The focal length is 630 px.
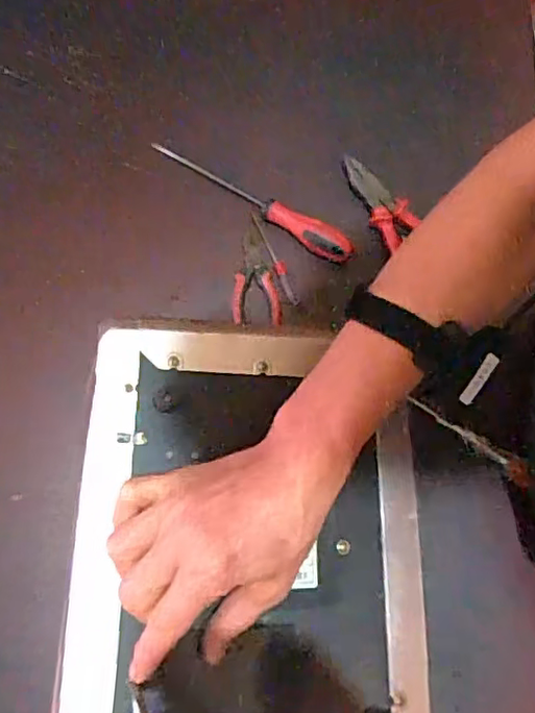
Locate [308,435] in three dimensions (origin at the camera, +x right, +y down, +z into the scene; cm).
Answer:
(2.5, 4.6, 39.8)

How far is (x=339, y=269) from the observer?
64.1 cm

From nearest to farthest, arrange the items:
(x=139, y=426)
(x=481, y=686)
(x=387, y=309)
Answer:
(x=387, y=309), (x=139, y=426), (x=481, y=686)

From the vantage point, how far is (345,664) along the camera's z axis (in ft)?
1.49

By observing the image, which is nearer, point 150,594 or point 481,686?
point 150,594

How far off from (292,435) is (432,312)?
0.13m

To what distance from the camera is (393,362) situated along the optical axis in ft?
1.29

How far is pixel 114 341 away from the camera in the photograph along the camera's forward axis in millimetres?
442

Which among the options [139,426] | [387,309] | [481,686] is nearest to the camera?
[387,309]

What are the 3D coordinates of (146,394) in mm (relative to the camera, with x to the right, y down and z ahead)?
(-83, 24, 444)

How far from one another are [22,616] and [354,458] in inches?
14.88

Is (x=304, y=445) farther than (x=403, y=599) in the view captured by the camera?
No

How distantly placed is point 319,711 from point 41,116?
52.5 cm

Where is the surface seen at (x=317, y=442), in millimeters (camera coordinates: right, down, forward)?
(31, 50, 398)

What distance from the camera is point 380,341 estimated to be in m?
0.40

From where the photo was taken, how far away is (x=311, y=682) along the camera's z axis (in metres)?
0.45

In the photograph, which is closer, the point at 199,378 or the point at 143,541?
the point at 143,541

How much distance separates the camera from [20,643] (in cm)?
60.5

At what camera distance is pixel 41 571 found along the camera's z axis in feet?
2.02

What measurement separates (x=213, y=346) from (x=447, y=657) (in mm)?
367

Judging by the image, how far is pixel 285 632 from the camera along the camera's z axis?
0.45 meters

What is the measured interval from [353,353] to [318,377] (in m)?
0.03

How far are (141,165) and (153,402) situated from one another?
28.7cm
